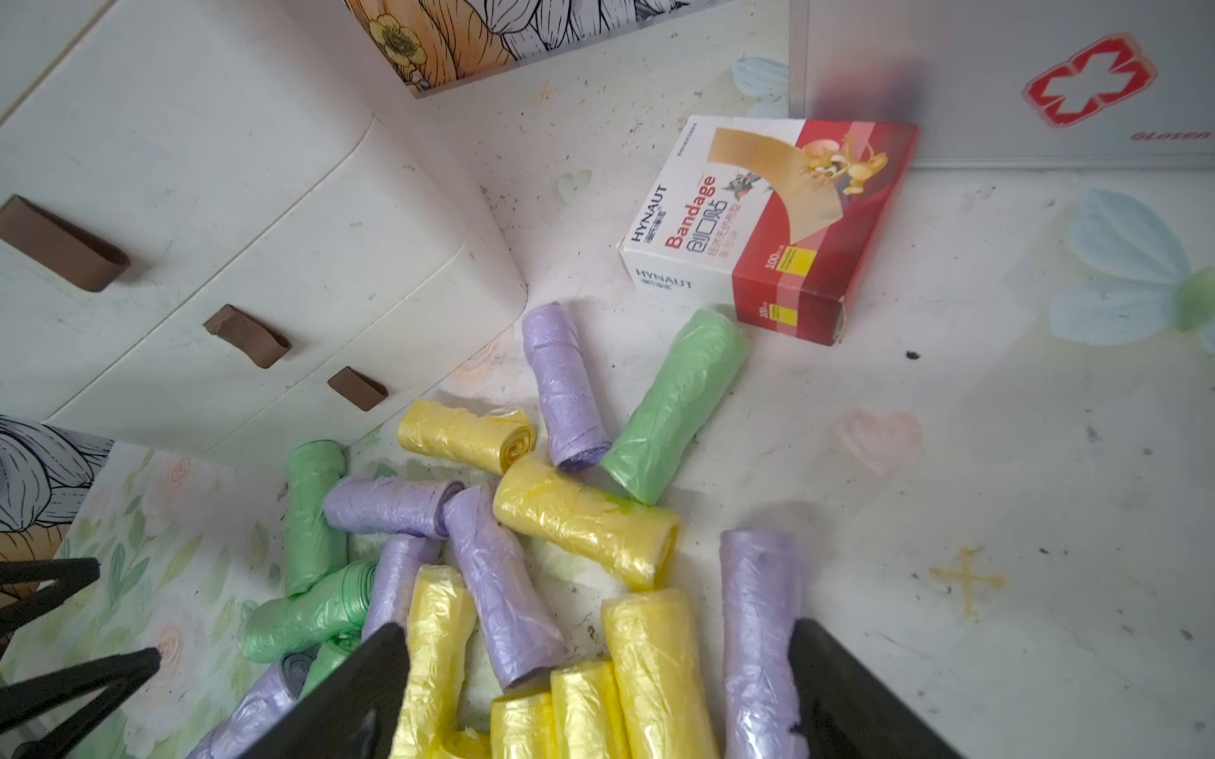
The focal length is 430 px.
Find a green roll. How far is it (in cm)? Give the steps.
Location: (706, 357)
Opposite edges: (624, 488), (728, 318)
Apparent size = √((728 − 624)² + (488 − 318)²) = 199 px
Physical size ≈ 10.4 cm
Depth = focal length × physical size ÷ apparent size = 430 × 10.4 ÷ 199 = 22.5 cm
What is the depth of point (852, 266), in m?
0.208
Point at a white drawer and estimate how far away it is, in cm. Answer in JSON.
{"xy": [192, 117], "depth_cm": 17.5}
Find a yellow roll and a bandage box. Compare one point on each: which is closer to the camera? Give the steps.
Yellow roll: pixel (647, 620), depth ≈ 20.2 cm
Bandage box: pixel (757, 225), depth ≈ 23.7 cm
Compare the depths: 20.2 < 23.7
Answer: yellow roll
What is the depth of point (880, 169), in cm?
22.0
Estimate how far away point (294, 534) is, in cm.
30.7
